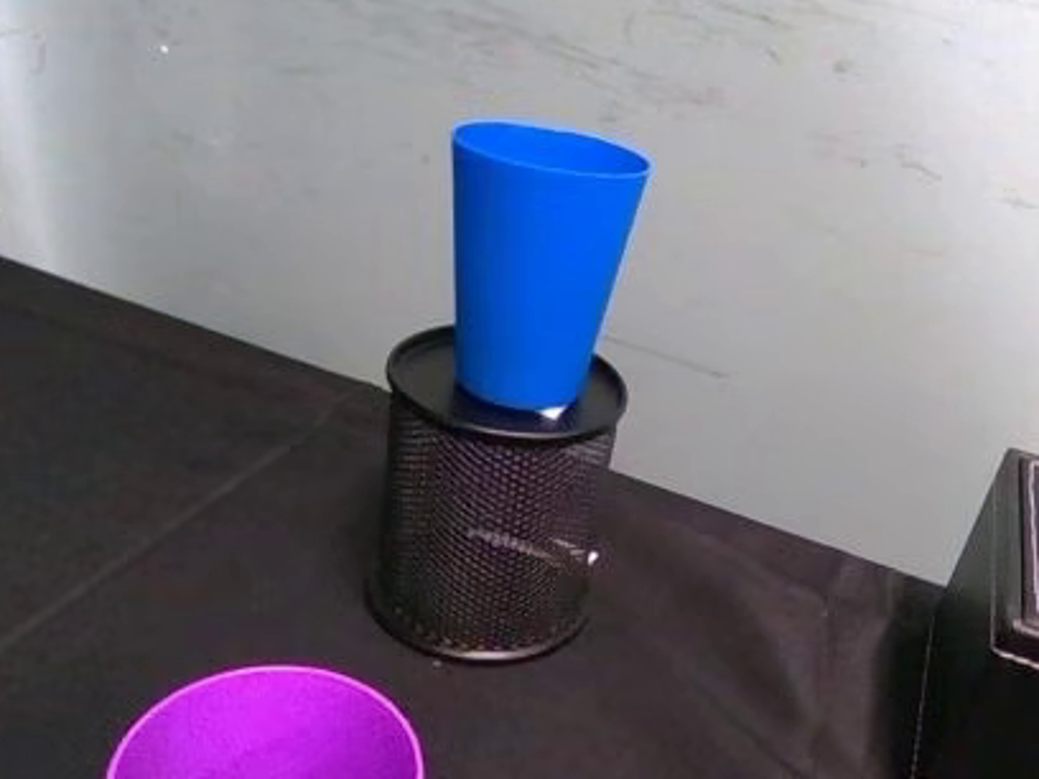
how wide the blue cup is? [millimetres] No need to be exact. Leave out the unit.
52
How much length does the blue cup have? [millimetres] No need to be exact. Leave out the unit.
95
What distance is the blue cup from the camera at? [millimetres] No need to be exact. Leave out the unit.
294
